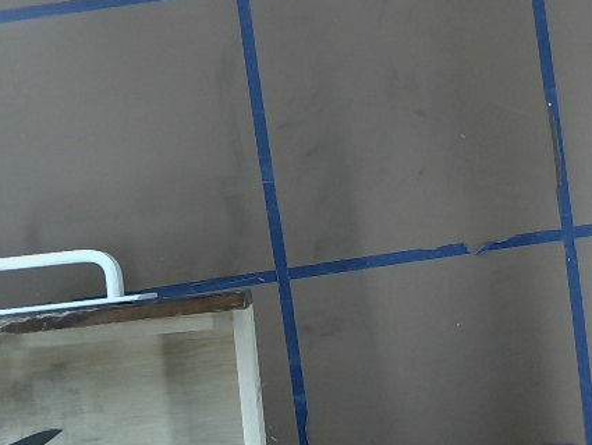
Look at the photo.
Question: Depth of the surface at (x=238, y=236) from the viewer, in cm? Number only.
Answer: 53.2

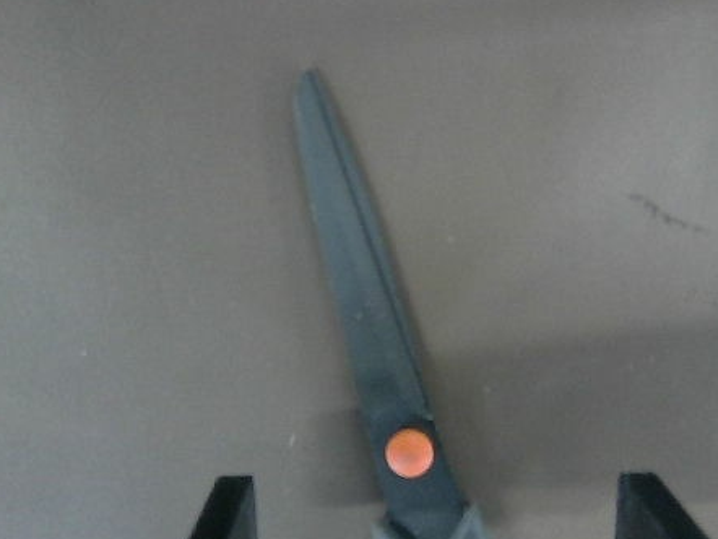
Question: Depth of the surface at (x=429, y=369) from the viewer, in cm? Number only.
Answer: 16.0

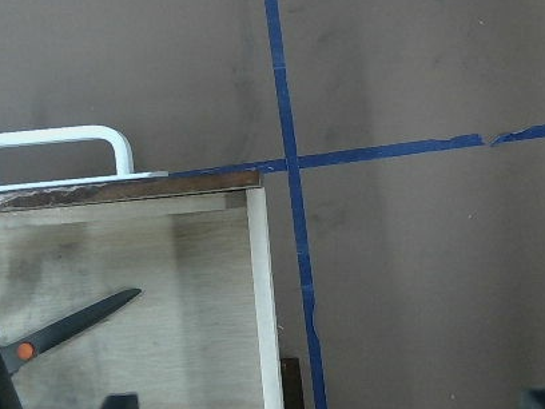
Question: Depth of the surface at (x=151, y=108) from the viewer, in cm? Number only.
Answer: 49.8

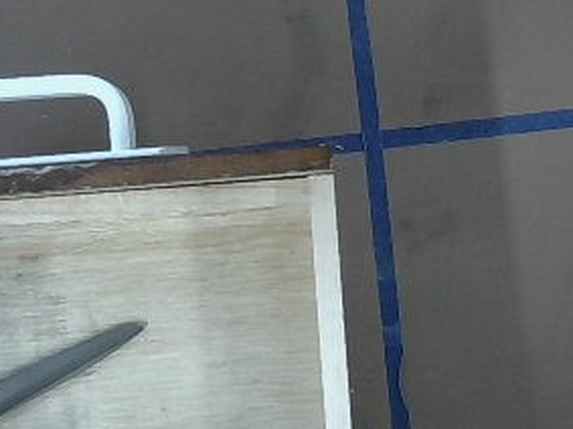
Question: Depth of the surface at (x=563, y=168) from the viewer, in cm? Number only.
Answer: 49.5

